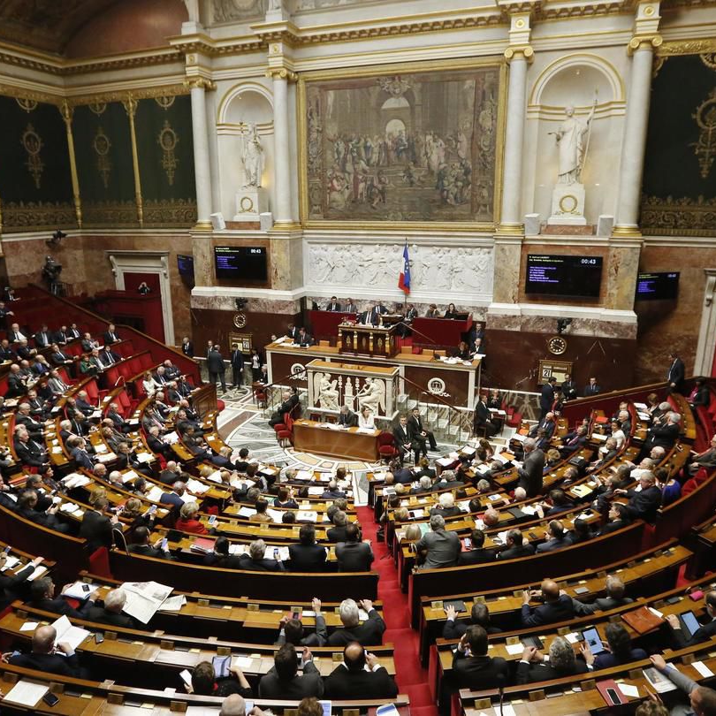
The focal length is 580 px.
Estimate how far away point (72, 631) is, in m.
5.289
